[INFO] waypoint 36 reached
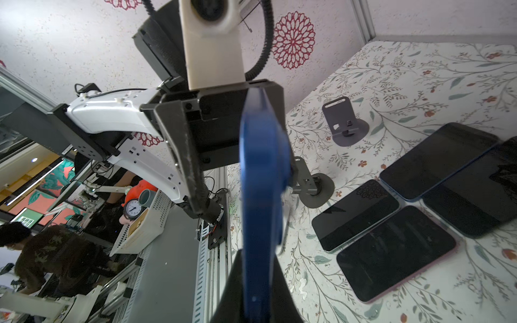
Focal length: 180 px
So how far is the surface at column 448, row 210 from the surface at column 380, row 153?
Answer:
14.2 cm
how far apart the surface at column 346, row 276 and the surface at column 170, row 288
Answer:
52.1 cm
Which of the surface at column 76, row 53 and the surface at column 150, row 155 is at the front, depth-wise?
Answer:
the surface at column 150, row 155
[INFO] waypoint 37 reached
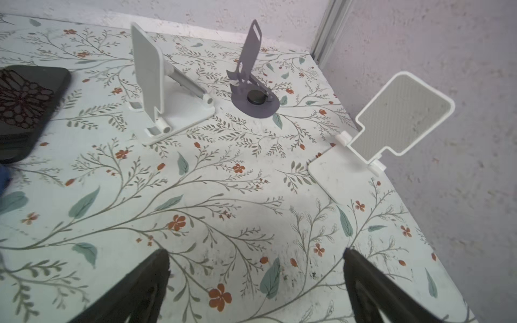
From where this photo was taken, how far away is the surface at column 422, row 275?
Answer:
20.4 cm
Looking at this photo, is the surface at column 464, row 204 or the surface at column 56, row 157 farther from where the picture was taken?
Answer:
the surface at column 464, row 204
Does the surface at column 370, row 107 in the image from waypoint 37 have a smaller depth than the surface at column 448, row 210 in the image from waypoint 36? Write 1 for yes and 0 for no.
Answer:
1
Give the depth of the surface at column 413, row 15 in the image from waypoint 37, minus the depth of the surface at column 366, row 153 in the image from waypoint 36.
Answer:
-9.5 cm
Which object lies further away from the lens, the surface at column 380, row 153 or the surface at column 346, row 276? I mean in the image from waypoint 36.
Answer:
the surface at column 380, row 153
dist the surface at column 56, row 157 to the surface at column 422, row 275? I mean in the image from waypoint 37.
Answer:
42.4 cm
